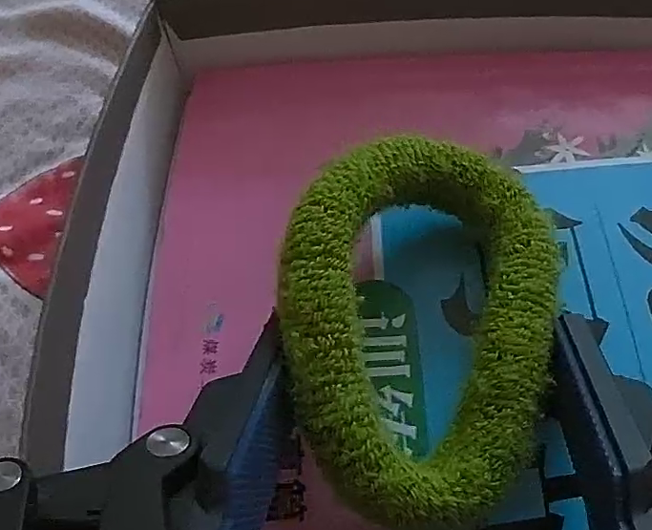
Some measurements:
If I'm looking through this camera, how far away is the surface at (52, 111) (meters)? about 0.189 meters
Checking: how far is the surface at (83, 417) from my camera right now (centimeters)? about 11.9 centimeters
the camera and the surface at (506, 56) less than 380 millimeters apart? yes
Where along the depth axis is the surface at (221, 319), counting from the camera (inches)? about 5.7 inches
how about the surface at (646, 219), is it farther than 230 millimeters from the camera no
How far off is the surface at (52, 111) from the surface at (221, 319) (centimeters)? about 10.7 centimeters
